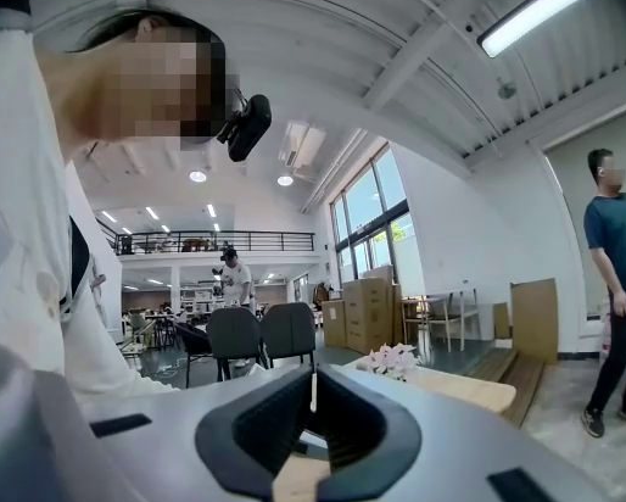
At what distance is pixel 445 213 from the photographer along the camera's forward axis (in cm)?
268.5

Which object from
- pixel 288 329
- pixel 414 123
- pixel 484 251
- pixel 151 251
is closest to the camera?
pixel 288 329

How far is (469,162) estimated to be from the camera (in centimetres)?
221.3

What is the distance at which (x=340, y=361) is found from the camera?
7.369ft

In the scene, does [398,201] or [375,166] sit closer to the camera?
[398,201]

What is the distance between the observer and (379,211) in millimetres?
4646

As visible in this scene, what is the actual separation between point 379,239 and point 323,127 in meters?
3.333

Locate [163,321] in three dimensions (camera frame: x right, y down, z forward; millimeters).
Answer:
(-3412, 1501, 3302)

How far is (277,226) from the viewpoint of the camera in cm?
677.7

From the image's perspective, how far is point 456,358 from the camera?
5.206 ft

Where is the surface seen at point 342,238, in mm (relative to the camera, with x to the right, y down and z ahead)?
(1022, -447, 6265)

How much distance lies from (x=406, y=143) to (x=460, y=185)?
4.703 ft

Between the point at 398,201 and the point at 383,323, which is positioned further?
the point at 398,201

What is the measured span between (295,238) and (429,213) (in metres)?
4.783

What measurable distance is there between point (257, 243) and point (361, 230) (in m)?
3.575

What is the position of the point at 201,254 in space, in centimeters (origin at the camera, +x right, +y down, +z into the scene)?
(-376.6, 3.5, 568.1)

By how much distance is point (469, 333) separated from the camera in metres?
1.995

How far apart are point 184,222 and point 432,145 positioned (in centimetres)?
775.6

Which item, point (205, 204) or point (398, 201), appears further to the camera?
point (205, 204)

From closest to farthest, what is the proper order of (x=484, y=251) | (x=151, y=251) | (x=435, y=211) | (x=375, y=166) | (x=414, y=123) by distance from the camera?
1. (x=414, y=123)
2. (x=484, y=251)
3. (x=435, y=211)
4. (x=375, y=166)
5. (x=151, y=251)

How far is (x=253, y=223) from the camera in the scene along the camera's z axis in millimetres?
6513

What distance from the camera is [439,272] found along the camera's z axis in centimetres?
275.9

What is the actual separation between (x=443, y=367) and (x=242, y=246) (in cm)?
627.8
